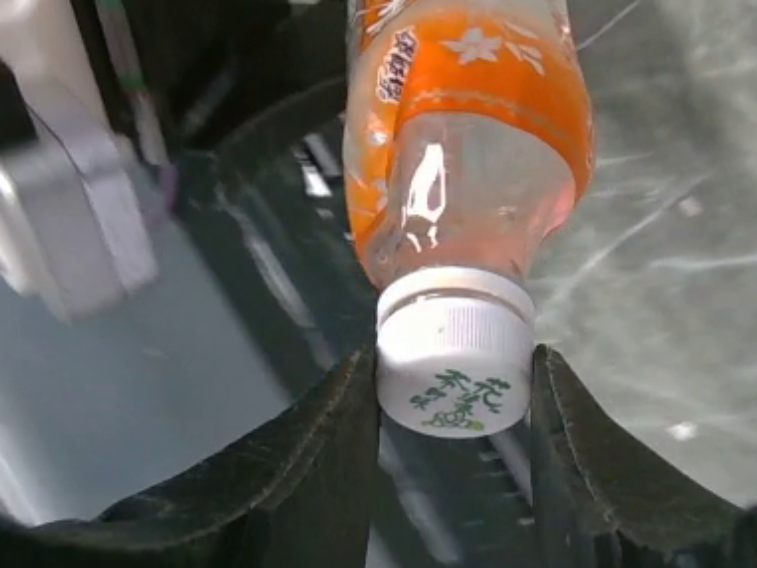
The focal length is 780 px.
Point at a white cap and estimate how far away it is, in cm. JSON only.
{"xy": [455, 324], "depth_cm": 13.5}
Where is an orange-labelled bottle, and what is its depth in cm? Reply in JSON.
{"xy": [469, 145], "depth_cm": 15.9}
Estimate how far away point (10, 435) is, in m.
0.700
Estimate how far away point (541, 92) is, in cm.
16.8
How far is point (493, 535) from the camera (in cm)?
3.3
